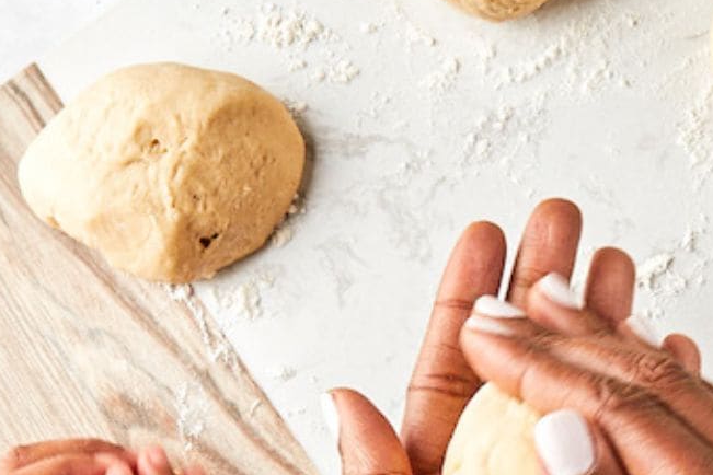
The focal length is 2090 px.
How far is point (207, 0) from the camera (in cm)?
68.7
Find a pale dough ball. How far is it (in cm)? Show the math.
Pixel: (167, 170)
Edge pixels: (19, 176), (305, 162)
Size in the image = √((305 - 19)² + (176 - 162)²) = 286 px
True size ≈ 8.9 cm
Distance = focal length × true size / size in the image = 2090 × 8.9 / 286 = 65.0 cm
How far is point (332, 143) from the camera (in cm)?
68.1
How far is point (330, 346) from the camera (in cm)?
67.5
